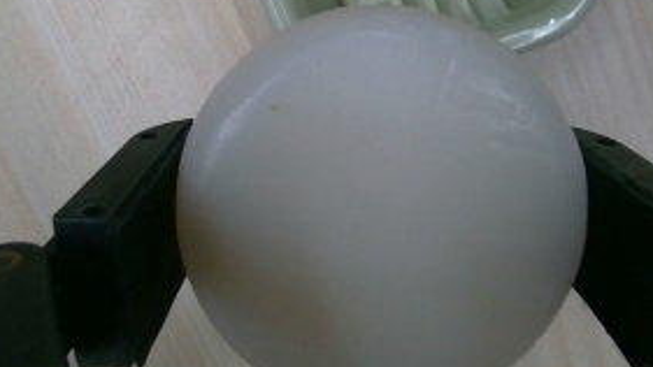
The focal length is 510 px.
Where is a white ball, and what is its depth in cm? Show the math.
Location: (382, 177)
Endpoints: (180, 199), (584, 199)
Size in pixels = 584 − 180 = 404 px
True size ≈ 6.1 cm
Distance = focal length × true size / size in pixels = 510 × 6.1 / 404 = 7.7 cm
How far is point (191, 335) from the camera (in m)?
0.18
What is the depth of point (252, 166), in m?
0.07
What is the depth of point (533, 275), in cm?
7.5
